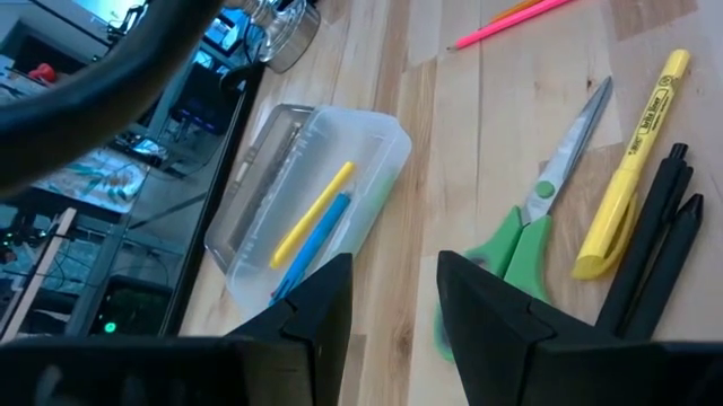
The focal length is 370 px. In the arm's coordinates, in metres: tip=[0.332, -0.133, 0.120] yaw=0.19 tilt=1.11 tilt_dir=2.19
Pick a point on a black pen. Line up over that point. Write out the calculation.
Black pen: at (676, 246)
Going straight down, the gripper lands at: (544, 349)
Error right in the picture ≈ 0.071 m
Error up in the picture ≈ 0.032 m
Picture right, in the arm's axes = (cos(yaw), sin(yaw)) = (cos(0.19), sin(0.19)) = (0.982, 0.189)
Picture up, in the arm's axes = (-sin(yaw), cos(yaw)) = (-0.189, 0.982)
Move = error right × picture right + error up × picture up = 0.071 × (0.982, 0.189) + 0.032 × (-0.189, 0.982) = (0.064, 0.045) m
Target = tip + move = (0.332, -0.133) + (0.064, 0.045) = (0.396, -0.088) m
Length of the move = √(0.064² + 0.045²) = 0.078 m
Lined up before moving (within 0.02 m)? 0.078 ≥ 0.02, so no
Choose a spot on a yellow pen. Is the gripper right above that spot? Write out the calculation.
Yellow pen: at (611, 229)
Going straight down, the gripper lands at: (544, 349)
Error right in the picture ≈ 0.051 m
Error up in the picture ≈ 0.049 m
Picture right, in the arm's axes = (cos(yaw), sin(yaw)) = (cos(0.19), sin(0.19)) = (0.982, 0.189)
Picture up, in the arm's axes = (-sin(yaw), cos(yaw)) = (-0.189, 0.982)
Move = error right × picture right + error up × picture up = 0.051 × (0.982, 0.189) + 0.049 × (-0.189, 0.982) = (0.041, 0.058) m
Target = tip + move = (0.332, -0.133) + (0.041, 0.058) = (0.373, -0.075) m
Length of the move = √(0.041² + 0.058²) = 0.071 m
Lined up (within 0.02 m)? 0.071 ≥ 0.02, so no
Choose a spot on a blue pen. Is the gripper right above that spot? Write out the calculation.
Blue pen: at (314, 238)
Going straight down, the gripper lands at: (544, 349)
Error right in the picture ≈ -0.173 m
Error up in the picture ≈ 0.124 m
Picture right, in the arm's axes = (cos(yaw), sin(yaw)) = (cos(0.19), sin(0.19)) = (0.982, 0.189)
Picture up, in the arm's axes = (-sin(yaw), cos(yaw)) = (-0.189, 0.982)
Move = error right × picture right + error up × picture up = -0.173 × (0.982, 0.189) + 0.124 × (-0.189, 0.982) = (-0.193, 0.089) m
Target = tip + move = (0.332, -0.133) + (-0.193, 0.089) = (0.139, -0.044) m
Length of the move = √((-0.193)² + 0.089²) = 0.213 m
Lined up (within 0.02 m)? 0.213 ≥ 0.02, so no
